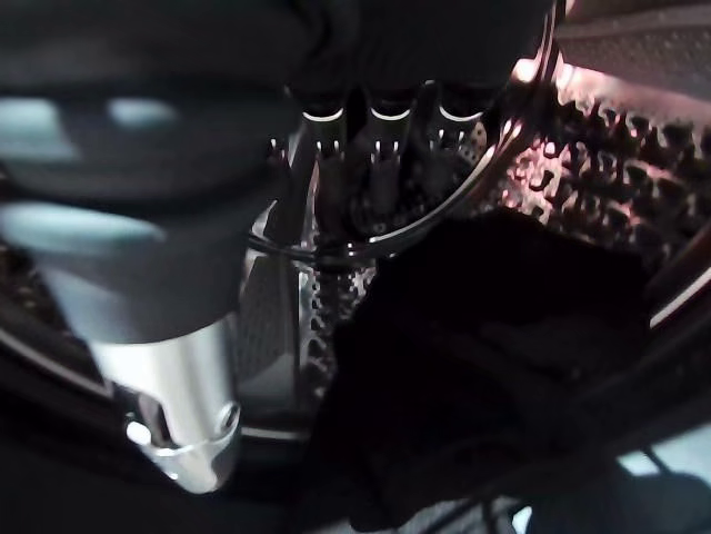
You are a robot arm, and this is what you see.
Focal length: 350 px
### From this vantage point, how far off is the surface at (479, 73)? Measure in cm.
Maybe 7.5 cm.

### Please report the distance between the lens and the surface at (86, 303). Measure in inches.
Estimated at 2.2 in.

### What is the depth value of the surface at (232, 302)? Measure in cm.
Roughly 7.0 cm from the viewpoint.

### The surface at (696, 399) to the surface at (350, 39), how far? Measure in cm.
They're about 20.6 cm apart.

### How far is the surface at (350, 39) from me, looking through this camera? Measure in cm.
Estimated at 6.1 cm.

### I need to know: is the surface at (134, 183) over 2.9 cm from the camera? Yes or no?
yes

